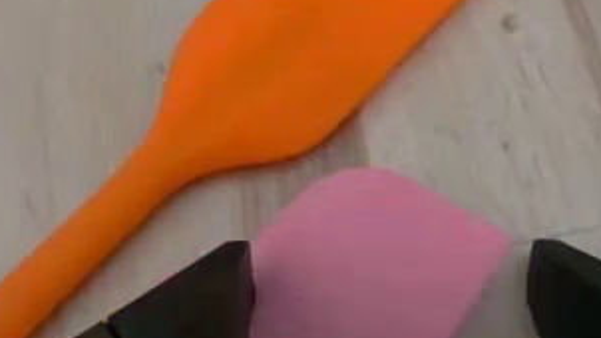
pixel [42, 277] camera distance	106 mm
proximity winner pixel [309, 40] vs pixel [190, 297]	Pixel [190, 297]
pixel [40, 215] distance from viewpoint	115 mm
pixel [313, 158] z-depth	110 mm
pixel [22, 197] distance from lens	118 mm
